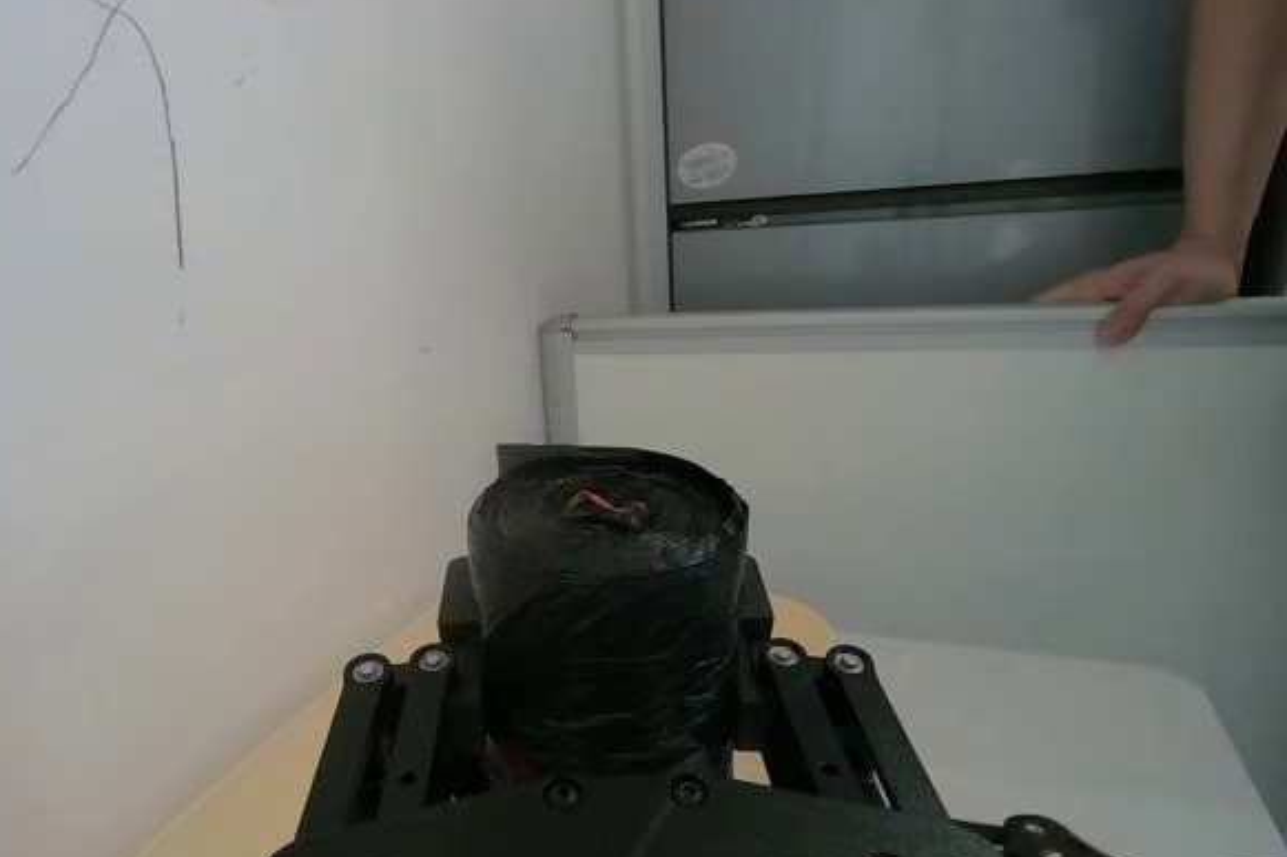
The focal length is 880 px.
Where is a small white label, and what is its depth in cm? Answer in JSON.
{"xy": [707, 164], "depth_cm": 108.8}
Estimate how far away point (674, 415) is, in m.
0.847
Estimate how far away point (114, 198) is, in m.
0.378
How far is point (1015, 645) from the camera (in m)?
0.793
